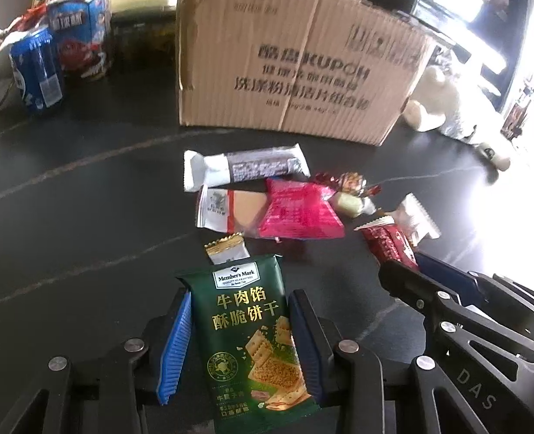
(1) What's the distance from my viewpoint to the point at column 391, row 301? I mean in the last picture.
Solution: 18.2 cm.
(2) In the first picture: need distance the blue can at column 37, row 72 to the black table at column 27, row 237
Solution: 20.4 cm.
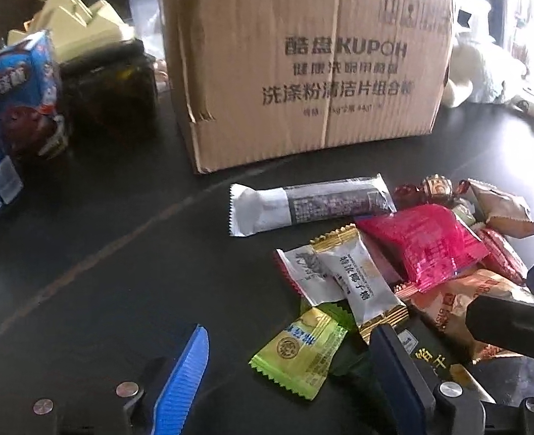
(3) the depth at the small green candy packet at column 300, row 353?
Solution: 12.2 cm.
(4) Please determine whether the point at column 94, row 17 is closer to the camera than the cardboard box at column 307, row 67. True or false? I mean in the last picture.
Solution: False.
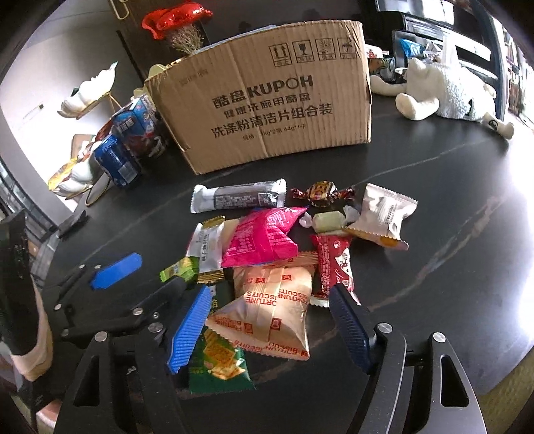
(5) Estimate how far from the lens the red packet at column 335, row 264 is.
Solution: 13.2 cm.
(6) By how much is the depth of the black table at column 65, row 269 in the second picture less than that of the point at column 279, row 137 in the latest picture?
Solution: 4.7 cm.
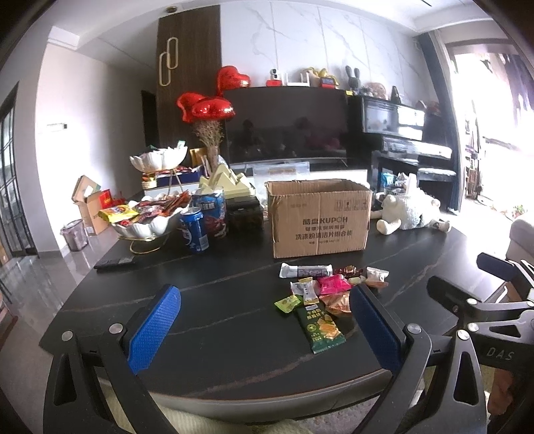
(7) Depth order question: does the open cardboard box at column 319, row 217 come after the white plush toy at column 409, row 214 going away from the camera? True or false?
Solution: False.
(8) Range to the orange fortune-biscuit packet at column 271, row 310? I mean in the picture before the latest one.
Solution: 10.6 cm.
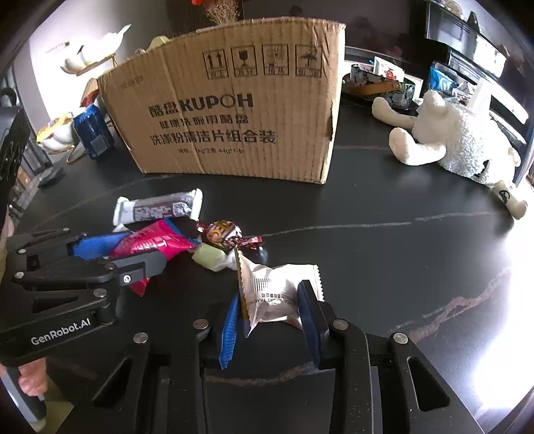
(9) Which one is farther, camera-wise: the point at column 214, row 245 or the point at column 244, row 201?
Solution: The point at column 244, row 201.
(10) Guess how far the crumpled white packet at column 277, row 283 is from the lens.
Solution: 11.5 cm.
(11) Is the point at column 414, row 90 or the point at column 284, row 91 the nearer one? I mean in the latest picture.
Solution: The point at column 284, row 91.
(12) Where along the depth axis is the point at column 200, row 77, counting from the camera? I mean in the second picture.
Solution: 17.1 cm.
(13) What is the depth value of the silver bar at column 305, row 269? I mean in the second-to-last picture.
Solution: 40.5 cm.
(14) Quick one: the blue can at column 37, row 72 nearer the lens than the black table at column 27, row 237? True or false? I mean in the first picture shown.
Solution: False.
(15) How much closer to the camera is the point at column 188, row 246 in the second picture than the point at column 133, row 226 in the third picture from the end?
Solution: 7.3 cm.
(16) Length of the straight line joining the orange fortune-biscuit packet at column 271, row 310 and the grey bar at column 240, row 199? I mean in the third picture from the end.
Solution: 12.5 cm.
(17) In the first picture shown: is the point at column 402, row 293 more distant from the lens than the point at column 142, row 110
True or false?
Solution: False.
